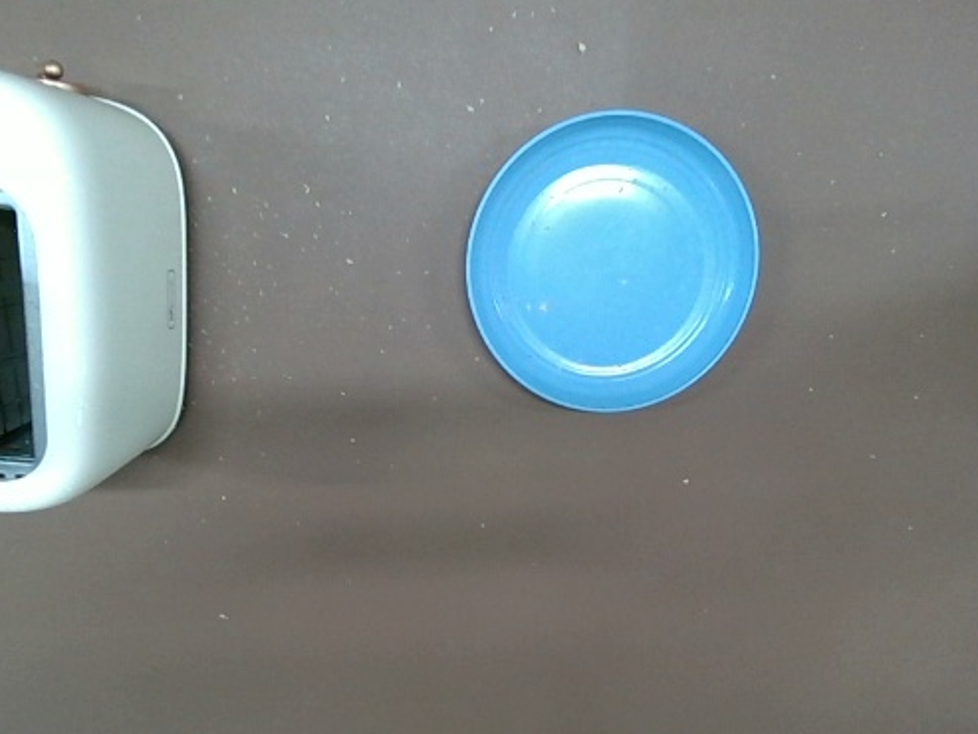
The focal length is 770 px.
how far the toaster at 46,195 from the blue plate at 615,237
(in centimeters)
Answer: 34.4 cm
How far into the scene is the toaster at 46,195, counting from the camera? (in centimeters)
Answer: 36.1 cm
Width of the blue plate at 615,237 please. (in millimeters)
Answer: 197 mm
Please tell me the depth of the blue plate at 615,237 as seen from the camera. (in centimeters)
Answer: 52.7 cm
